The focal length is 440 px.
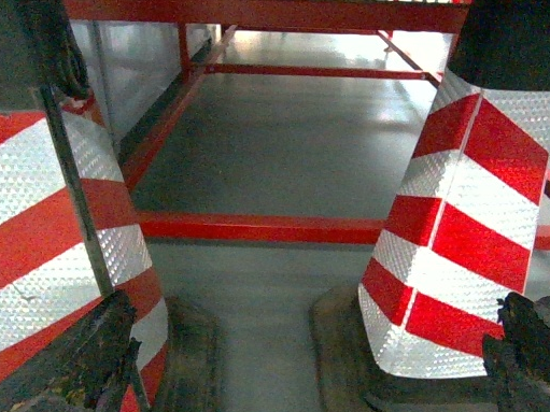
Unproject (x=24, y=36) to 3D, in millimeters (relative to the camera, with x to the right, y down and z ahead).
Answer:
(-192, -131, 338)

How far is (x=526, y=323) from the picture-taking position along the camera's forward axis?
0.09 metres

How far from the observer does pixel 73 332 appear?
0.09 m

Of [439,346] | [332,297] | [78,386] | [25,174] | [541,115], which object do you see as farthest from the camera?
[332,297]

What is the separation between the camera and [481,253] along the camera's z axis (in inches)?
20.53

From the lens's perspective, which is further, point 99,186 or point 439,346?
point 439,346

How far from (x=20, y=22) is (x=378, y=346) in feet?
1.79

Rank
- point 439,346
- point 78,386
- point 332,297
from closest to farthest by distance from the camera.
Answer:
1. point 78,386
2. point 439,346
3. point 332,297

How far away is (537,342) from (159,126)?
1725 millimetres

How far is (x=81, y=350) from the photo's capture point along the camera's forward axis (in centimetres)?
7.9

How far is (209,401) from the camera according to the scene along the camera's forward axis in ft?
1.99

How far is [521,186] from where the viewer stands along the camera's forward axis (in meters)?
0.49

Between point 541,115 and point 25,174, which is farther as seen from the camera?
point 541,115

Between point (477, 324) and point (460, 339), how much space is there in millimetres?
31

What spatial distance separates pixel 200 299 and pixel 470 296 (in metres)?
0.48

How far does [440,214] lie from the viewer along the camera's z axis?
0.51 m

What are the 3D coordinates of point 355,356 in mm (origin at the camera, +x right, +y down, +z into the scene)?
(126, 236, 673)

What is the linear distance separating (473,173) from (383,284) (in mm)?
212

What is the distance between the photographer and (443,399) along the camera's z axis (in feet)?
1.93

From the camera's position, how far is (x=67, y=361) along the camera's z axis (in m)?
0.08

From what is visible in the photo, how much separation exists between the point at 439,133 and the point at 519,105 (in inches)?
3.59

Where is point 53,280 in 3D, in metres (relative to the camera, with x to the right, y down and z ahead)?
(-0.216, 0.073, 0.426)
